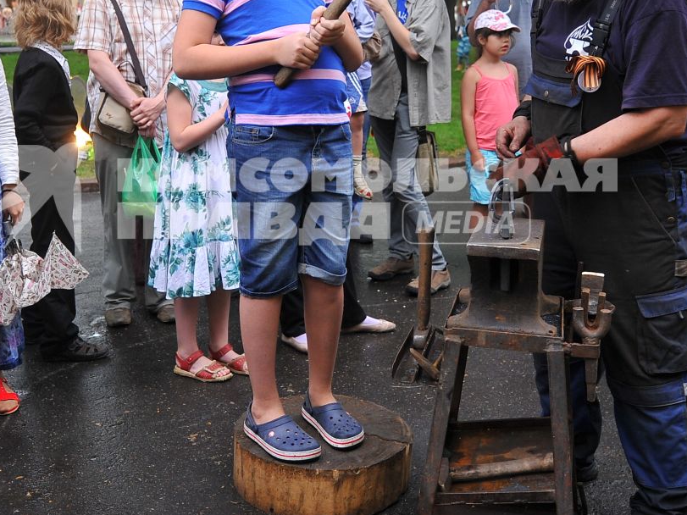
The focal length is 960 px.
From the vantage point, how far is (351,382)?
465cm

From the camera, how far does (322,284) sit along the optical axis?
330 centimetres

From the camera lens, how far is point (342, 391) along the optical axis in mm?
4560

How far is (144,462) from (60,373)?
114 cm

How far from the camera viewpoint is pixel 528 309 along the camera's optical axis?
290 centimetres

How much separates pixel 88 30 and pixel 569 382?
114 inches

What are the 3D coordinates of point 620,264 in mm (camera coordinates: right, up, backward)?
(832, -18, -2947)

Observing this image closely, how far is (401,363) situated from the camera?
405cm

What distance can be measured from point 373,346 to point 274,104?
2.27 m

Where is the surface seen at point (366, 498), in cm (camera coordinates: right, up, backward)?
(7, -83, -339)

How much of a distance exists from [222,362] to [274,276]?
1639 millimetres

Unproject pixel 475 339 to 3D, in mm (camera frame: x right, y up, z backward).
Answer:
(373, -230, -2770)

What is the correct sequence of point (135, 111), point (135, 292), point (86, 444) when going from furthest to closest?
point (135, 292) > point (135, 111) > point (86, 444)

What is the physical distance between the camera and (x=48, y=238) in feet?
15.5

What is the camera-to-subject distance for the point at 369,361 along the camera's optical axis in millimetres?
4914

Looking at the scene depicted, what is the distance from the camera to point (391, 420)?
3678 millimetres

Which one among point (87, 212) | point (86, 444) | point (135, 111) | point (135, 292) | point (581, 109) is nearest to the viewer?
point (581, 109)

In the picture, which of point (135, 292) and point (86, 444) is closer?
point (86, 444)

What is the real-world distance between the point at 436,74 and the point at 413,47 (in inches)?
9.2

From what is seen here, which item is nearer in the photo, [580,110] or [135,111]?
[580,110]

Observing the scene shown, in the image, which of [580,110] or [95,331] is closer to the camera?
[580,110]

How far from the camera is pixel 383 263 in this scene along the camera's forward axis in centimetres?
635

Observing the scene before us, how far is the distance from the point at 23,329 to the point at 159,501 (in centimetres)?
161
